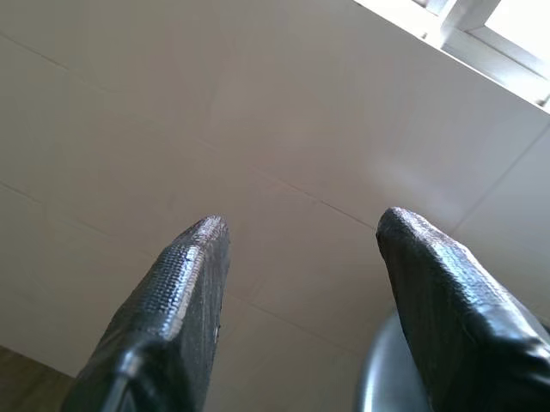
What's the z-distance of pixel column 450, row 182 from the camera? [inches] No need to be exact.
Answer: About 18 inches.
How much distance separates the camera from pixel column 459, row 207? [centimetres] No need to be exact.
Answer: I'd say 48 centimetres.
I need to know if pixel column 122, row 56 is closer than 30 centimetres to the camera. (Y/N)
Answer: N
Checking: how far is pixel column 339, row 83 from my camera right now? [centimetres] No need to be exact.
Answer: Around 43 centimetres.
